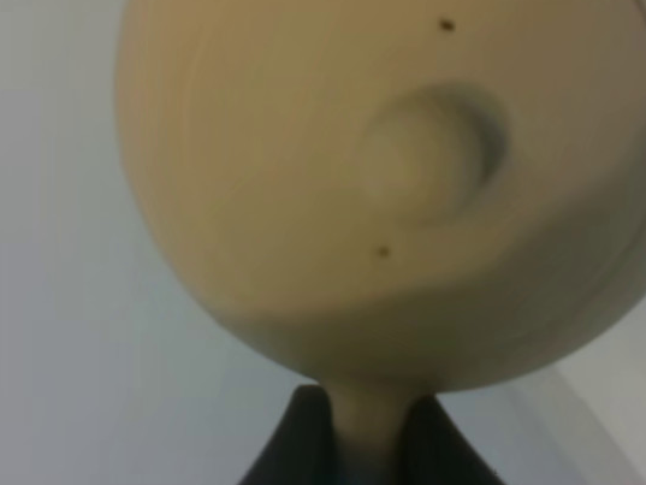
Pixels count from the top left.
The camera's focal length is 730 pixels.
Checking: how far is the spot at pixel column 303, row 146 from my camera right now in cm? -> About 9.7 centimetres.
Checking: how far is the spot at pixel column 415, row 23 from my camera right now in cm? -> About 9.0 centimetres.
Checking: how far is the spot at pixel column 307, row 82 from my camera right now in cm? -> About 9.4 centimetres.
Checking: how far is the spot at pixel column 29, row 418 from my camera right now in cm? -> About 36.7 centimetres.
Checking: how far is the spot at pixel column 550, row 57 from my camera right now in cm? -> About 9.1 centimetres.
